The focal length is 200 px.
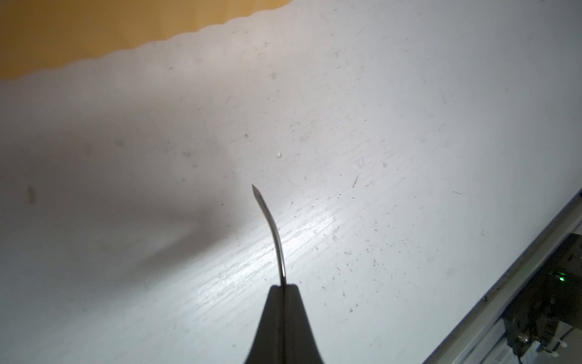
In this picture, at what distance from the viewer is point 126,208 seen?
0.11 metres

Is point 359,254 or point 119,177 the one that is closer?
point 119,177

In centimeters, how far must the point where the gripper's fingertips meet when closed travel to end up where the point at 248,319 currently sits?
6.8

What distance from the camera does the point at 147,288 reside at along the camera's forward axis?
0.12 m

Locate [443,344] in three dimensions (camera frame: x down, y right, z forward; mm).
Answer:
(178, 177, 233)

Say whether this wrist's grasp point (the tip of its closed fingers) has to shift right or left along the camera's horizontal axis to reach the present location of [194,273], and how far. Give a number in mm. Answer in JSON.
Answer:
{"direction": "left", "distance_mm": 58}

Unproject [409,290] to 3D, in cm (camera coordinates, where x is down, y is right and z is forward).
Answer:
(10.2, 11.8, 19.8)

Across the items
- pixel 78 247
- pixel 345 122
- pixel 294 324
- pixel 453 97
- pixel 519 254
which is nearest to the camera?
pixel 294 324

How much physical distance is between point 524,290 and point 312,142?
36.6 cm

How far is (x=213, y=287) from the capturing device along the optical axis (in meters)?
0.13

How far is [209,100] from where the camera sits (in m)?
0.12

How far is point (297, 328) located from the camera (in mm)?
68

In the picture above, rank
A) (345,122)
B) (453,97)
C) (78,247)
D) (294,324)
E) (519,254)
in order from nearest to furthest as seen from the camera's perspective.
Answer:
(294,324), (78,247), (345,122), (453,97), (519,254)

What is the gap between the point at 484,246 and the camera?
23.8cm

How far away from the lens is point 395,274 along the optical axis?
0.19 m

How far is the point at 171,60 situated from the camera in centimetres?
11.2

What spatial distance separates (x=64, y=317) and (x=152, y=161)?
0.09 metres

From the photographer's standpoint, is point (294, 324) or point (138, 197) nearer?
point (294, 324)

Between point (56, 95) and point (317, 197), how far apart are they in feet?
0.50

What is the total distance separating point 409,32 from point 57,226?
266 millimetres

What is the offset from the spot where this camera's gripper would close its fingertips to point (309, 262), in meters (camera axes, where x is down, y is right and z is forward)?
(0.010, 0.017, 0.060)

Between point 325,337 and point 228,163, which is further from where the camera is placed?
point 325,337

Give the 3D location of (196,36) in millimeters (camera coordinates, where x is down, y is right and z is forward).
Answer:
(-75, -52, 116)

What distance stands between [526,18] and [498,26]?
0.180 ft

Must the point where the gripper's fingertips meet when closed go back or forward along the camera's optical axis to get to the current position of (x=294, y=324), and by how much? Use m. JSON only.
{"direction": "back", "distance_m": 0.026}

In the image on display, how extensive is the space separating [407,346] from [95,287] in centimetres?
26.4

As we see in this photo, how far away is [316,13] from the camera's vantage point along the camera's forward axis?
0.14 meters
